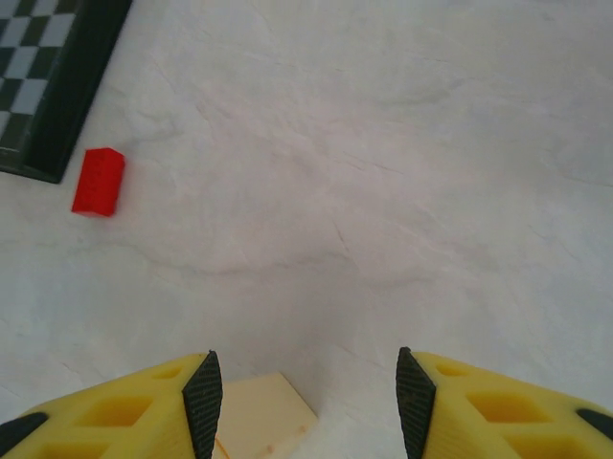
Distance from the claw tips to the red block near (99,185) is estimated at 32 cm.
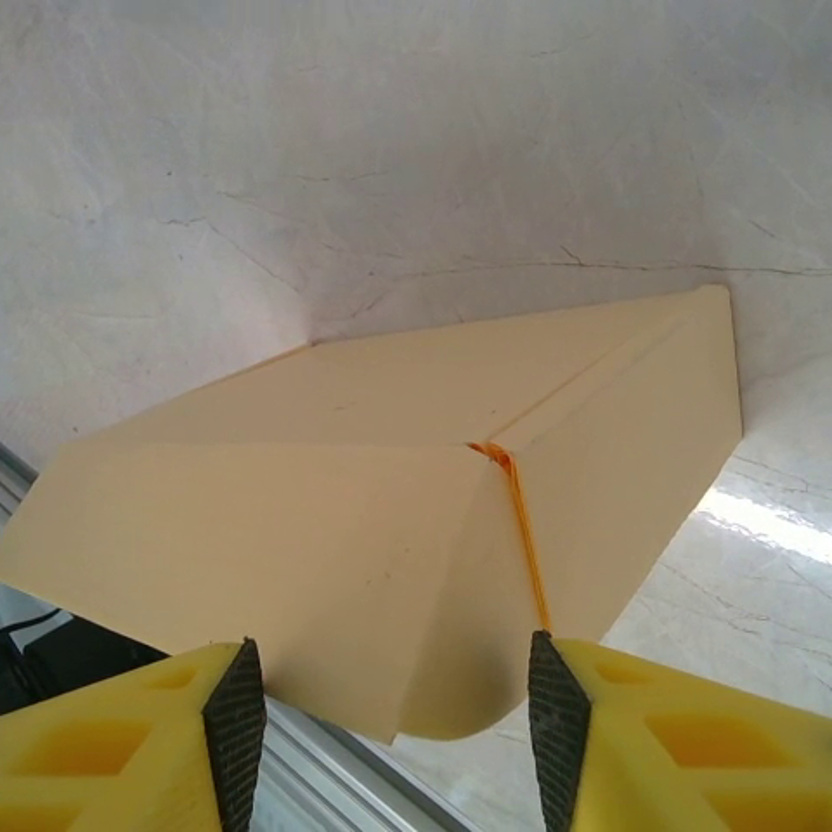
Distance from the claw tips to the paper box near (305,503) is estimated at 3 cm.
